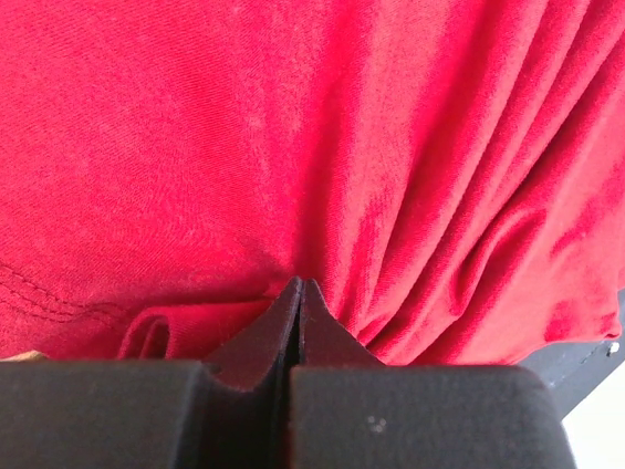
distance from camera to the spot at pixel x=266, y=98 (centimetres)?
12.2 cm.
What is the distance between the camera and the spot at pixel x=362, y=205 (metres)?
0.149 m.
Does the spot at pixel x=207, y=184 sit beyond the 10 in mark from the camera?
No.
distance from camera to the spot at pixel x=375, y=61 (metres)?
0.129 m.
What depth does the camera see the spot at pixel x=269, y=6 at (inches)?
4.5 in.
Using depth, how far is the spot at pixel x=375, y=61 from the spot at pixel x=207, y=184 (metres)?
0.062 m.
